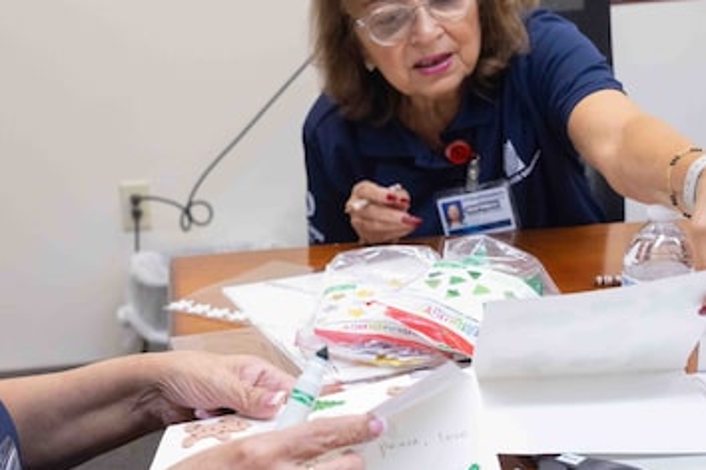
Depth estimate for the clear plastic bag at (419,299), please. Measure in centimeters.

About 84 cm.

